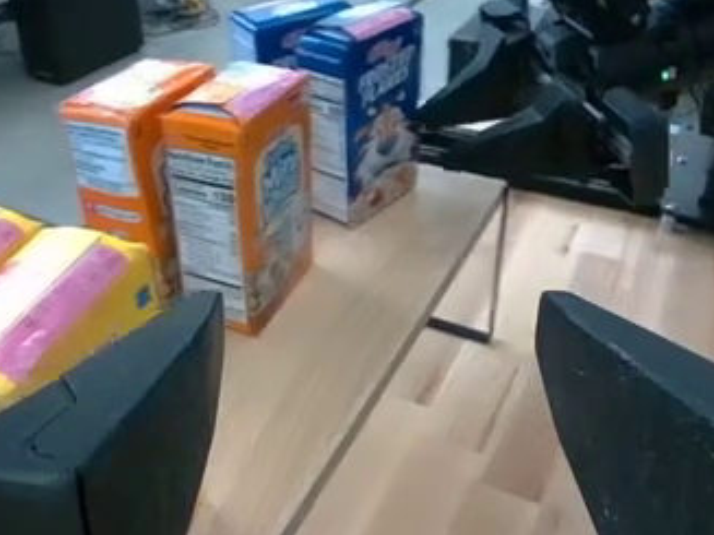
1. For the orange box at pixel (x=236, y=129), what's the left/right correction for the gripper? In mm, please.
49 millimeters left
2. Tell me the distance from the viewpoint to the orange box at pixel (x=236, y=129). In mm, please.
304 millimeters
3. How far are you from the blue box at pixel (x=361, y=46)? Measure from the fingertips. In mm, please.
306 millimeters
